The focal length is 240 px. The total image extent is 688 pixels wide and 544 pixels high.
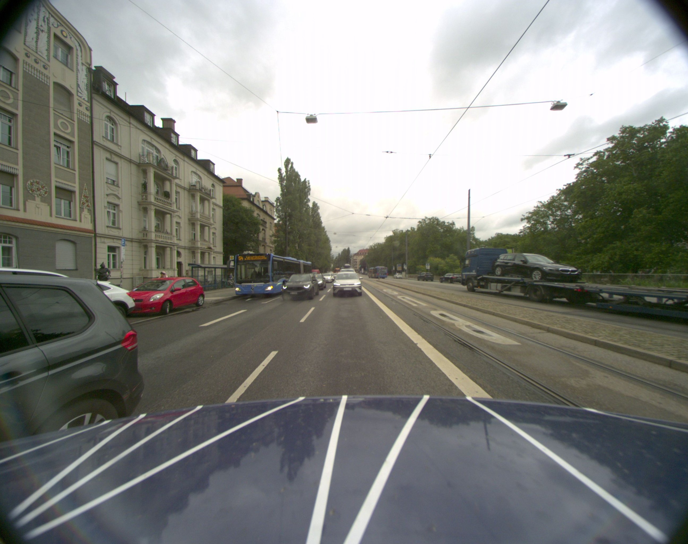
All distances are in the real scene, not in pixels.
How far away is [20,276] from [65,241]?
371 centimetres

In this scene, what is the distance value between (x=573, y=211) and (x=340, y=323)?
60.6 metres

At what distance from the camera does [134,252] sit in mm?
23276

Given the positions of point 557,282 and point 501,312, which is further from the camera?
point 557,282

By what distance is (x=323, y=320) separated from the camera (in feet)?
27.6

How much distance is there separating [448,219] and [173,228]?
66.0 m

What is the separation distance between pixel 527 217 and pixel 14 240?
6742 cm

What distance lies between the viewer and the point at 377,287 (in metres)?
23.1

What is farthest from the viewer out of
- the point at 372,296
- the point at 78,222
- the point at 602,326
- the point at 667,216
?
the point at 667,216

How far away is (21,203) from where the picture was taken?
15.2 metres

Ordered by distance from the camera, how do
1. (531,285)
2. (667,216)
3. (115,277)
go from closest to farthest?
(531,285) < (115,277) < (667,216)

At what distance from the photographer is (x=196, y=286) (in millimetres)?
12125

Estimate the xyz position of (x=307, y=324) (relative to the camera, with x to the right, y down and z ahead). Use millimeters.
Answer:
(-1211, 1588, 7762)

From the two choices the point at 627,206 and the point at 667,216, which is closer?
the point at 667,216

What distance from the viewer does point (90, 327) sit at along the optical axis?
2077 millimetres

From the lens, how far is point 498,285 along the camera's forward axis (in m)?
14.3

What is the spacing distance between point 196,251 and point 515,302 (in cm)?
3427

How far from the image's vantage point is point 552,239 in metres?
45.5

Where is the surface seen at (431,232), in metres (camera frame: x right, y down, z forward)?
(25.57, -12.49, 71.53)

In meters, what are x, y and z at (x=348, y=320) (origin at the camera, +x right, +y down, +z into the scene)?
(0.12, 1.56, 8.24)

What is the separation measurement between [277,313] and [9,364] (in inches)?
347

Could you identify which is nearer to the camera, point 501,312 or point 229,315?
point 501,312

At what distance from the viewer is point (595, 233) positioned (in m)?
37.3
